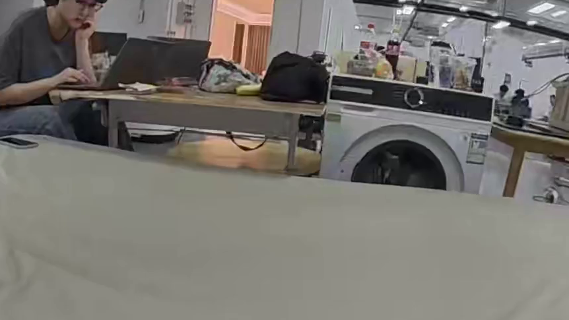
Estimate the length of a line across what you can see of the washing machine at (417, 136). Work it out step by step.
Actual size ≈ 58.0 cm
Edge pixels: (324, 124), (486, 145)
Apparent size = √((486 - 324)² + (145 - 124)²) = 163 px
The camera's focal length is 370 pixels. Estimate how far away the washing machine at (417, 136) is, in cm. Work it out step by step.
Depth = focal length · actual size / apparent size = 370 · 58.0 / 163 = 131.7 cm
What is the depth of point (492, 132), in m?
1.290
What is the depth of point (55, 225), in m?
0.503
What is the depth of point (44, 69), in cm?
119.0
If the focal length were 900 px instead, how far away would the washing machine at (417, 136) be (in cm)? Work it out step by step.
Depth = focal length · actual size / apparent size = 900 · 58.0 / 163 = 320.2 cm
